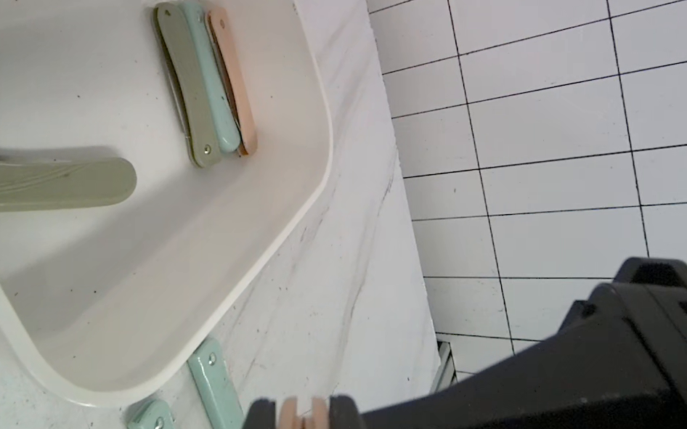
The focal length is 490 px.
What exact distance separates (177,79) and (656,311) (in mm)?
259

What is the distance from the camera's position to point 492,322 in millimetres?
718

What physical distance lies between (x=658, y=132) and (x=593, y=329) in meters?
0.546

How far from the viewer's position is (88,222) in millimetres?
237

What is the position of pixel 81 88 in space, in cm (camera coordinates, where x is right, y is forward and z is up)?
(-13.7, 23.5, 6.1)

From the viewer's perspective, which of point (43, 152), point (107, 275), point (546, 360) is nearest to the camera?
point (546, 360)

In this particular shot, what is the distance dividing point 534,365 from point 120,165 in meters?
0.212

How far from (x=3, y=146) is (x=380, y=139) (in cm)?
47.5

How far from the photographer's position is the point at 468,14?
2.006ft

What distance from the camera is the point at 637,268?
146 mm

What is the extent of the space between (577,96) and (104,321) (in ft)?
1.831

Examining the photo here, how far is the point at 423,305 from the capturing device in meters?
0.723

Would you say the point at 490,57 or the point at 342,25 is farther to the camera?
the point at 490,57

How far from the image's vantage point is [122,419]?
0.830 ft

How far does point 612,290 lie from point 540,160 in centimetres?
53.4

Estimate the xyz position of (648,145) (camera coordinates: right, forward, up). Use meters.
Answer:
(0.334, 0.585, 0.077)

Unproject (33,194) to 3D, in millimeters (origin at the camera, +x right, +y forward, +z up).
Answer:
(-139, 204, 8)

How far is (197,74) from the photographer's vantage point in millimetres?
300

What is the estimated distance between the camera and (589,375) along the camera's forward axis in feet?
0.386

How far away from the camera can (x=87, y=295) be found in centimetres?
23.4

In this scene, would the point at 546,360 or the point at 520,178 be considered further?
the point at 520,178

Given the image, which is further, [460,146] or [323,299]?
[460,146]

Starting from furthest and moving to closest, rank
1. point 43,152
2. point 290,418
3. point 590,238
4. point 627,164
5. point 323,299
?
point 590,238, point 627,164, point 323,299, point 43,152, point 290,418
